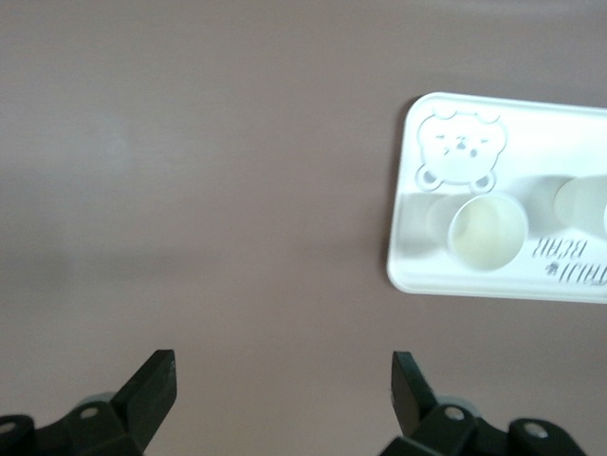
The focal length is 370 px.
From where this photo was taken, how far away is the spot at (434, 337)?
0.452 m

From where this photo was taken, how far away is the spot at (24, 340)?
0.423 m

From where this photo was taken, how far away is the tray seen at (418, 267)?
0.430 m

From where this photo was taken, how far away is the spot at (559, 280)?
0.448 m

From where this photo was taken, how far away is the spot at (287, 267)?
0.424 m

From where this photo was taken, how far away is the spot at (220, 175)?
0.400 m

